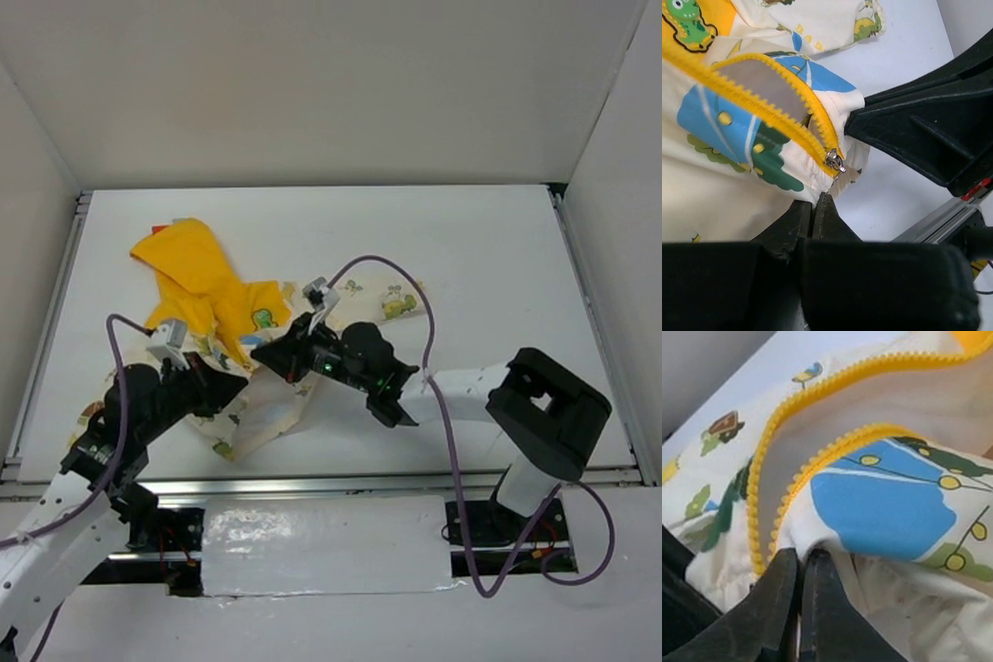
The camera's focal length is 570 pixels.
Q1. What's the camera's distance to the yellow zipper tape @ <754, 476>?
A1. That's 7in.

Q2. What's the camera's distance to point <830, 336>?
A2. That's 20in.

Q3. What's the camera's distance to point <689, 580>?
A3. That's 7in.

Q4. What's the camera's distance to point <914, 458>?
A4. That's 6in.

Q5. What's the camera's distance to point <683, 634>?
A5. That's 7in.

Q6. What's the camera's distance to point <924, 566>?
A6. That's 6in.

Q7. What's nearer the camera in this picture, point <747, 559> or point <823, 618>?
A7. Point <823, 618> is closer.

Q8. Estimate the true distance between point <823, 618> and the yellow zipper tape @ <754, 476>.
A8. My estimate is 4in.

